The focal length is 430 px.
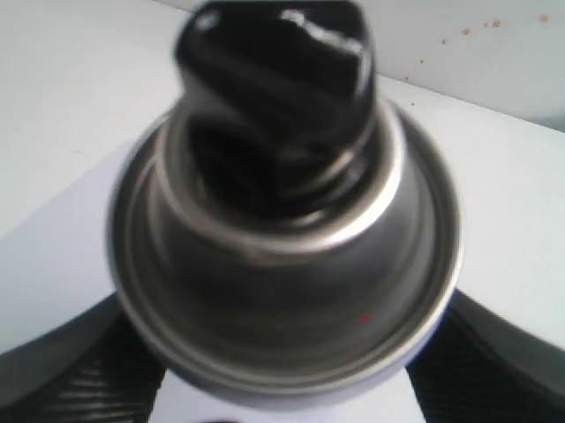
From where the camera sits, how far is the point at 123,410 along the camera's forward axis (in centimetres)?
9.4

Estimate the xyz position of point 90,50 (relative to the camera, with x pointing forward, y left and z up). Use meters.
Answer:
(0.567, 0.247, 0.186)

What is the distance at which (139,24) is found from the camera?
0.610 metres

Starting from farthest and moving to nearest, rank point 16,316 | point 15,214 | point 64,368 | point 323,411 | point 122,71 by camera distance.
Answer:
1. point 122,71
2. point 15,214
3. point 16,316
4. point 323,411
5. point 64,368

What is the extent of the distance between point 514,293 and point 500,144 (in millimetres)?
174

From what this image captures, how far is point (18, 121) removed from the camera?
1.565 ft

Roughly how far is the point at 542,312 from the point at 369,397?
151 millimetres

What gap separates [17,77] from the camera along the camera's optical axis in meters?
0.530

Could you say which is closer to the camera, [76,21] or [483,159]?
[483,159]

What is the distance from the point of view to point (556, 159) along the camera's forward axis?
1.425 feet

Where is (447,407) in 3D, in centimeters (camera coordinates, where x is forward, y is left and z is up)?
(9.8, -3.7, -4.7)

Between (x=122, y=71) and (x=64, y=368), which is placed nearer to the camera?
(x=64, y=368)

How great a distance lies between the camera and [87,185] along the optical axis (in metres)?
0.417

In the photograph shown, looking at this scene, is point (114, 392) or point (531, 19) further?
point (531, 19)

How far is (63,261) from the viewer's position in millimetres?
362

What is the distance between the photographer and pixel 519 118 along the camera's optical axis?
477 mm

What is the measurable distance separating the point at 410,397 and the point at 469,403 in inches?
9.14

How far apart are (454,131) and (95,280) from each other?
37.5cm

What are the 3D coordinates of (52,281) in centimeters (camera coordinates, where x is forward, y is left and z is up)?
(35.0, 18.3, -6.9)

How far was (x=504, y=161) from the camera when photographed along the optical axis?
0.434 m

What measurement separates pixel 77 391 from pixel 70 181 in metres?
0.385

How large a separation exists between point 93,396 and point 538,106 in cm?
49.8

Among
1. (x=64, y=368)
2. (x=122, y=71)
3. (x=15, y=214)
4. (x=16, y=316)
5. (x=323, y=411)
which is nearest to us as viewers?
(x=64, y=368)
